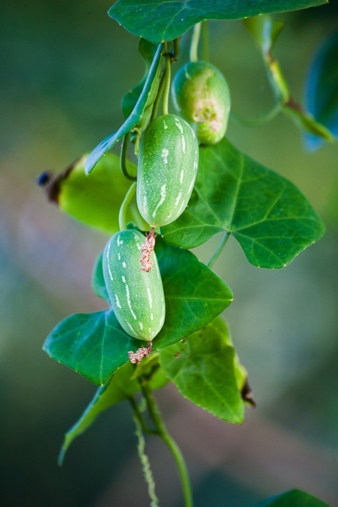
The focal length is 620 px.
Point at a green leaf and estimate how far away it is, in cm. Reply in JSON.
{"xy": [113, 342], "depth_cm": 27.2}
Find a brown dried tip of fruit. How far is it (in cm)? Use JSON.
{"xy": [147, 251], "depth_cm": 25.5}
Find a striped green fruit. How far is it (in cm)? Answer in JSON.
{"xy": [166, 169], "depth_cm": 25.0}
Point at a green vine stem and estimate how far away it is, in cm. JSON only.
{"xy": [166, 85], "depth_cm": 26.9}
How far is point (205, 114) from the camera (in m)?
0.29
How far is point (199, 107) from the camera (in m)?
0.29
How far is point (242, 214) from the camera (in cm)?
30.8
